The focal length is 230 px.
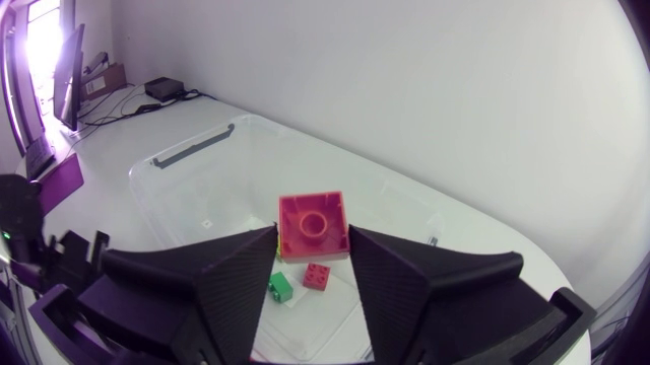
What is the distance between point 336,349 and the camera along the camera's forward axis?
22.7 centimetres

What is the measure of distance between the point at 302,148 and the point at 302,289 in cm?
19.5

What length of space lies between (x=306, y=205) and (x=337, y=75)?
0.46 metres

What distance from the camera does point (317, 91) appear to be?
22.40 inches

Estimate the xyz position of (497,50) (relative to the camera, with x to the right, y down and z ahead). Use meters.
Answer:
(0.344, -0.229, 0.291)

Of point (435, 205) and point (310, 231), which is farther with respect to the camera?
point (435, 205)

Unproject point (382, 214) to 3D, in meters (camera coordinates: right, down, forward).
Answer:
(0.068, 0.045, 0.228)

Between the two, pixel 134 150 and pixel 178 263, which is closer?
pixel 178 263

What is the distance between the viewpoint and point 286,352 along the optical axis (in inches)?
8.59

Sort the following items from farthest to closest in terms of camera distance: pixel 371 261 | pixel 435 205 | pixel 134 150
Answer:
pixel 134 150, pixel 435 205, pixel 371 261

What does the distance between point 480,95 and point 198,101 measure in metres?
0.89

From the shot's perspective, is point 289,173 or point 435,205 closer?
point 289,173

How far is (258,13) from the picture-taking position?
0.52 m

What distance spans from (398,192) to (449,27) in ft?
1.19

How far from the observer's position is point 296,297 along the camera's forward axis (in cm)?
28.3

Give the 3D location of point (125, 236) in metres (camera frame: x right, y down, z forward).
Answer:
(-0.346, 0.120, 0.301)

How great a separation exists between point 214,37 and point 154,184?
0.66 m

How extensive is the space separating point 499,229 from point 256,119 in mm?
566

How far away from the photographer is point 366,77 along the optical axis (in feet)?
1.58

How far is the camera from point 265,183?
33.1 centimetres

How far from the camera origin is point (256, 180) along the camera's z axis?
0.34 meters

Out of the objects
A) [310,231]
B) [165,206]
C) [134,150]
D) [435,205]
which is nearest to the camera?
[310,231]

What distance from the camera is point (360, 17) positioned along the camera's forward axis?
1.341 feet
